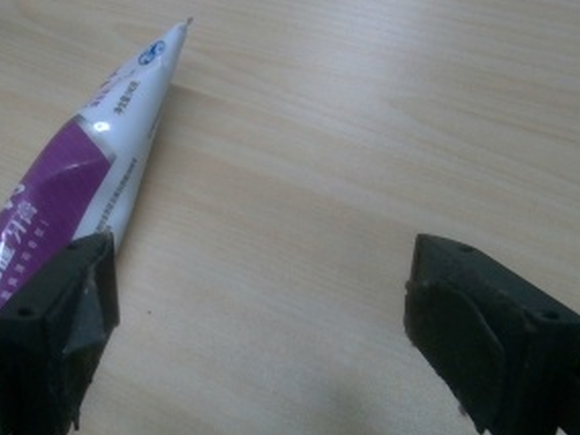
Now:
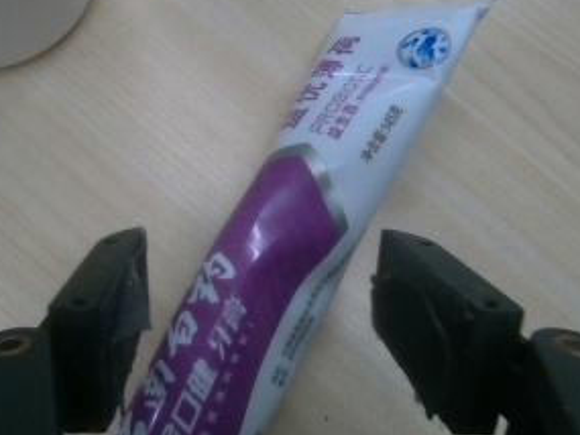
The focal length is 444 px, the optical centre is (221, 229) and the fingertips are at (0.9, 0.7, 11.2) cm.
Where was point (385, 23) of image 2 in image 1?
[134, 55]
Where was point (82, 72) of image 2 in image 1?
out of view
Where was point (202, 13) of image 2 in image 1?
[31, 93]
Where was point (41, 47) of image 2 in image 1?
out of view
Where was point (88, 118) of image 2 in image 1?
out of view
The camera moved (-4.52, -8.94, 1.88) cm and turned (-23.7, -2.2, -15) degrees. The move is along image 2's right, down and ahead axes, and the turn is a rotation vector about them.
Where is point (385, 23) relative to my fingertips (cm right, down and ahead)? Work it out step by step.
In image 1: (134, 55)
Lens distortion: small
With the camera's turn undone = (134, 55) rotated by (23.7, 2.2, 15) degrees = (219, -235)
Shift in y = -235 - 23 = -258 px
Pixels from centre = -235 - 229 = -464 px
Depth = (focal length * move down - pixels from centre * move ahead) / shift = (444 * (-8.94) - (-464) * 1.88) / (-258) = (-3969.36 - (-872.32)) / (-258) = -3097.04 / (-258) = 12.0 cm
Right of the camera = (x - centre x) * depth / focal length = (385 - 221) * 12.0 / 444 = 4.4 cm
Down from the camera = (y - centre y) * depth / focal length = (23 - 229) * 12.0 / 444 = -5.6 cm
From the fingertips = (right, down, depth) - fingertips = (4.4, -5.6, 12.0) - (0.9, 0.7, 11.2) = (3.5, -6.3, 0.8) cm
Between the fingers? no
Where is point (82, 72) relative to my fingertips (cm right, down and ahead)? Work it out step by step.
In image 1: out of view, so can't triangulate
Estimated depth: about 13.8 cm
Right of the camera = (x - centre x) * depth / focal length = (82 - 221) * 13.8 / 444 = -4.3 cm
Down from the camera = (y - centre y) * depth / focal length = (72 - 229) * 13.8 / 444 = -4.9 cm
From the fingertips = (right, down, depth) - fingertips = (-4.3, -4.9, 13.8) - (0.9, 0.7, 11.2) = (-5.2, -5.6, 2.6) cm
Between the fingers? no
